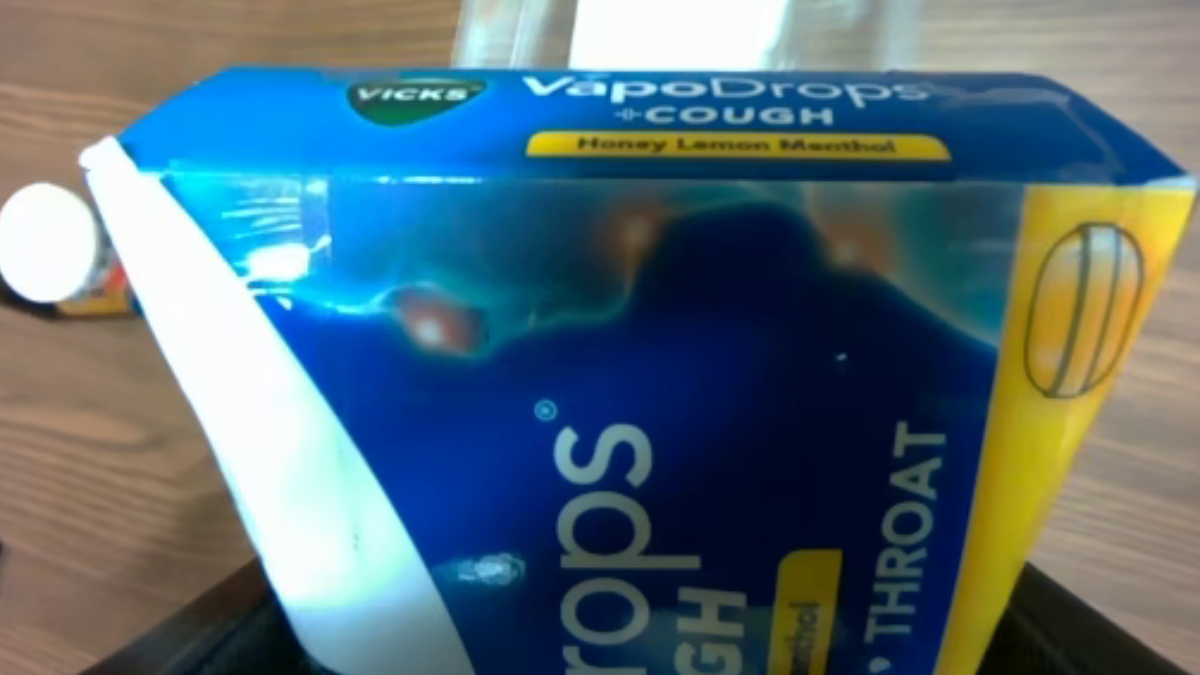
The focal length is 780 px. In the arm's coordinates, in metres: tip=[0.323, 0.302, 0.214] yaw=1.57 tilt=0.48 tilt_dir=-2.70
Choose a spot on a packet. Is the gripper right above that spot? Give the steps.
Packet: pixel (645, 344)
Spot straight below the gripper: (633, 552)
Offset right in the picture ≈ 0.010 m
Offset up in the picture ≈ 0.029 m
Picture right, in the arm's axes = (cos(yaw), sin(yaw)) = (cos(1.57), sin(1.57)) = (0.001, 1.000)
Picture up, in the arm's axes = (-sin(yaw), cos(yaw)) = (-1.000, 0.001)
Move = offset right · picture right + offset up · picture up = 0.010 · (0.001, 1.000) + 0.029 · (-1.000, 0.001) = (-0.029, 0.010) m
New position = tip + move = (0.323, 0.302) + (-0.029, 0.010) = (0.294, 0.312) m
Distance to move = √((-0.029)² + 0.010²) = 0.031 m
Lined up (within 0.02 m)? 0.031 ≥ 0.02, so no
